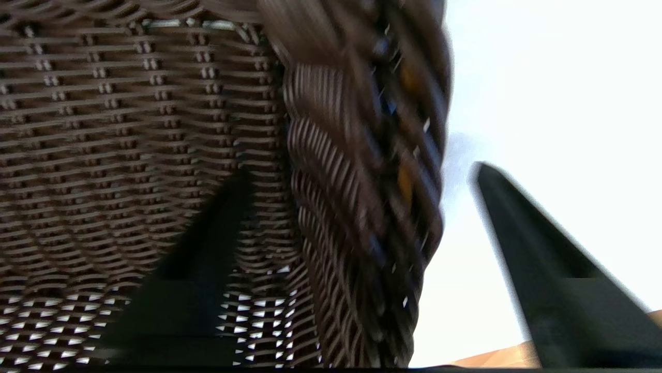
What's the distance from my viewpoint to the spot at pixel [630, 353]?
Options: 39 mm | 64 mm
64 mm
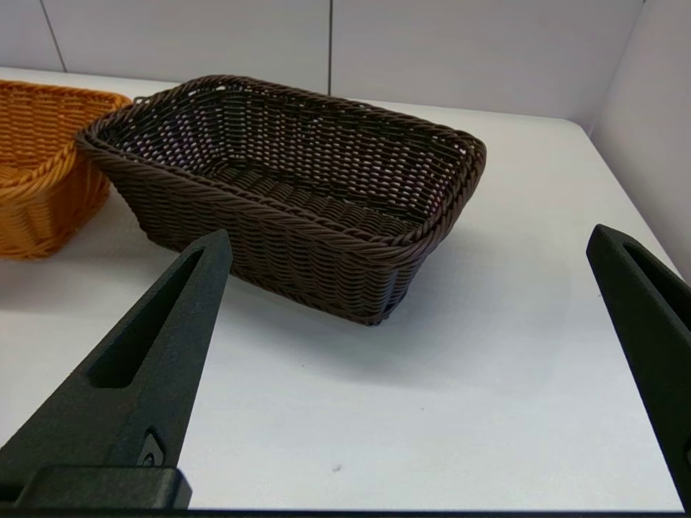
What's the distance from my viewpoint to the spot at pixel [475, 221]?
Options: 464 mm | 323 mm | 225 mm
464 mm
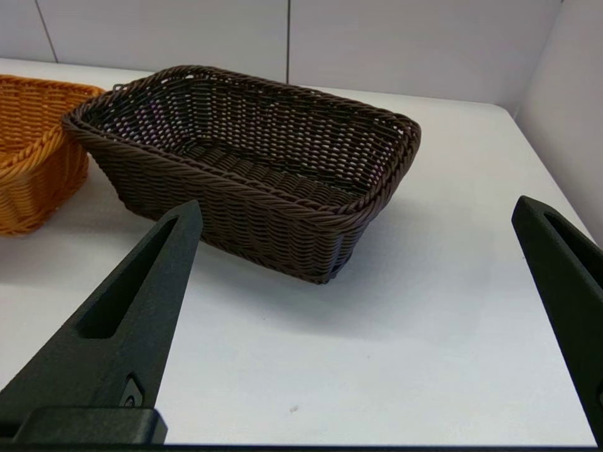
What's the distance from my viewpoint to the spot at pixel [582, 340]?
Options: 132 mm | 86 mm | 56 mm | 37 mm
86 mm
